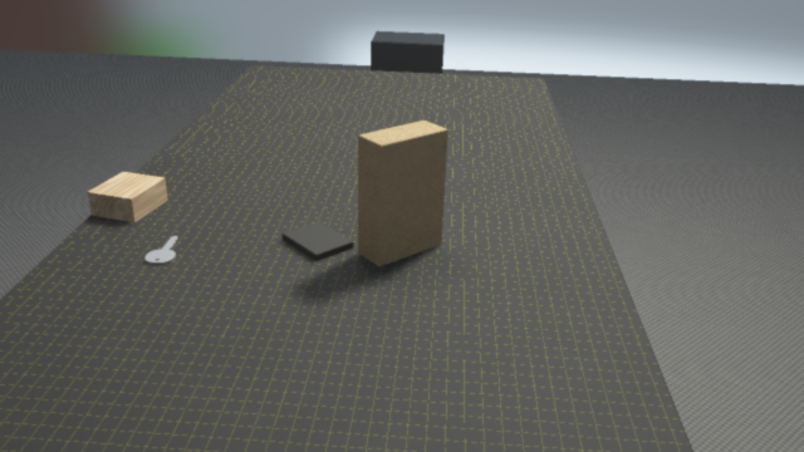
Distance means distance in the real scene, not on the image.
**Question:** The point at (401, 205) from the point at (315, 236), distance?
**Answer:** 10 centimetres

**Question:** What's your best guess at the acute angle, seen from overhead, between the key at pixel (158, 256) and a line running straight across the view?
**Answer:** 86 deg

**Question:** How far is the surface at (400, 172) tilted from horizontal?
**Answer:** 90 deg

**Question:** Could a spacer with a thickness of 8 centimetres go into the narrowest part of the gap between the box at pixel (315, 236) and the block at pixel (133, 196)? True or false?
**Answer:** True

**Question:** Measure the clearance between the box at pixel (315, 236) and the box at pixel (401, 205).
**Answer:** 1 centimetre

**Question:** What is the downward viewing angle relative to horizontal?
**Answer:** 26 deg

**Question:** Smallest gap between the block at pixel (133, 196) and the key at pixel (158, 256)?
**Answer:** 6 centimetres

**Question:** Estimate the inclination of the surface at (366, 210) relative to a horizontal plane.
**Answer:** 90 deg

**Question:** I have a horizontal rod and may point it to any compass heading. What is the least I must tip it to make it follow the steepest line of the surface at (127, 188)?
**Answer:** 0 deg

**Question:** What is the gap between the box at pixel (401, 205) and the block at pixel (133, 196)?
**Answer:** 24 centimetres

